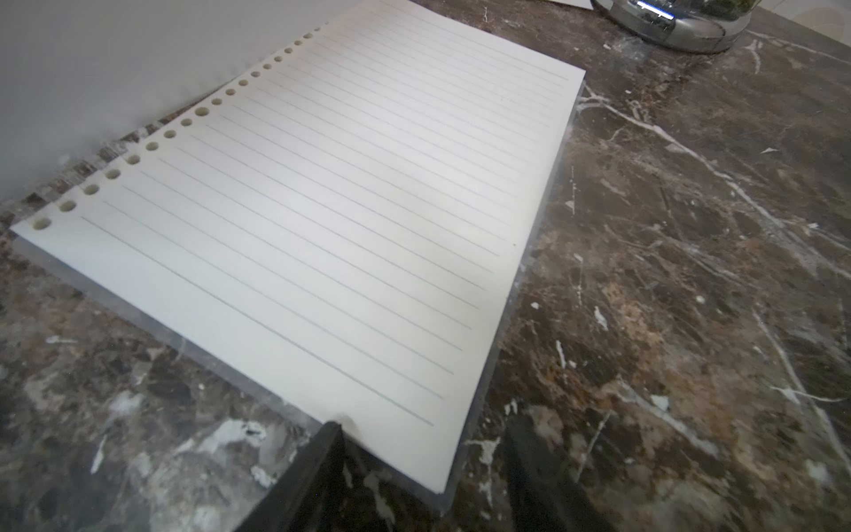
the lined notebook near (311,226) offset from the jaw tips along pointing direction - 6.0 cm
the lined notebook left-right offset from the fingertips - 5.0 cm left
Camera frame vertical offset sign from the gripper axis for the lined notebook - Up
